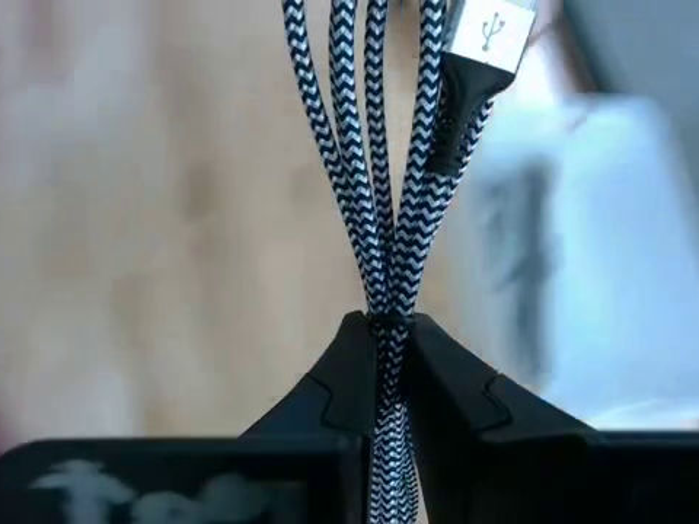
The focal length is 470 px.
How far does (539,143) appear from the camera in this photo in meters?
0.340

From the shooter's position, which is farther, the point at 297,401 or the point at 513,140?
the point at 513,140

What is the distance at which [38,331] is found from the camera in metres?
0.253

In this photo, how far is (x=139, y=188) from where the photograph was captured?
11.35 inches

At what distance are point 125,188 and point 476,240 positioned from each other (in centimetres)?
23.0

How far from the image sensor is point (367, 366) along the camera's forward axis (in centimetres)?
7.8

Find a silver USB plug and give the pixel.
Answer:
[488,34]

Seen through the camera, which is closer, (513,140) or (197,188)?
(197,188)

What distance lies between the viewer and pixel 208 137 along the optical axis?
310mm

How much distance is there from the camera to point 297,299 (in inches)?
11.72

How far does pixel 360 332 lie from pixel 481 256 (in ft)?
0.819

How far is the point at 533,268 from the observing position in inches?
12.93

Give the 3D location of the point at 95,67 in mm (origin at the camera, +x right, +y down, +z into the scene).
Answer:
(-163, -125, 301)

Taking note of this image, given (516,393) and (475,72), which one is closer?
(516,393)

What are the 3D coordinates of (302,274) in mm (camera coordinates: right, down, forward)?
(-30, 8, 302)

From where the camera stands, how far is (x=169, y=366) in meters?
0.267

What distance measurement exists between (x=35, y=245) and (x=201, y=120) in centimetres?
12.5

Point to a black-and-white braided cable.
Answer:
(353, 160)

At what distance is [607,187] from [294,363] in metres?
0.260
